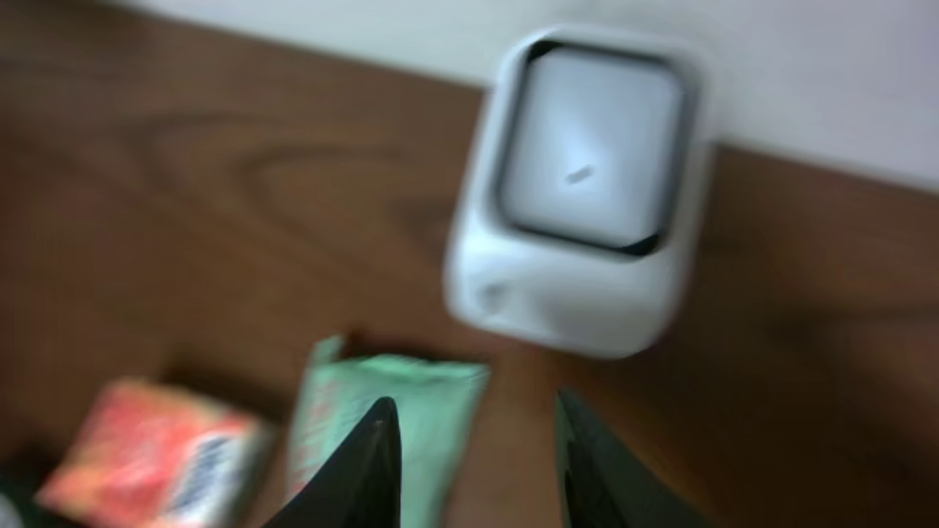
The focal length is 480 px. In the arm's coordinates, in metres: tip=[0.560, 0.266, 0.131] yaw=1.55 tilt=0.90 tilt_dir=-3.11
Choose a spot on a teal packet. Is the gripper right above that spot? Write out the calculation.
Teal packet: pixel (435, 387)
Spot straight below the gripper: (484, 474)
Gap right in the picture ≈ -0.024 m
Gap up in the picture ≈ 0.038 m
Picture right, in the arm's axes = (cos(yaw), sin(yaw)) = (cos(1.55), sin(1.55)) = (0.021, 1.000)
Picture up, in the arm's axes = (-sin(yaw), cos(yaw)) = (-1.000, 0.021)
Move = gap right × picture right + gap up × picture up = -0.024 × (0.021, 1.000) + 0.038 × (-1.000, 0.021) = (-0.039, -0.023) m
Goal = tip + move = (0.560, 0.266) + (-0.039, -0.023) = (0.521, 0.243) m
Length of the move = √((-0.039)² + (-0.023)²) = 0.045 m
Lined up (within 0.02 m)? 0.045 ≥ 0.02, so no
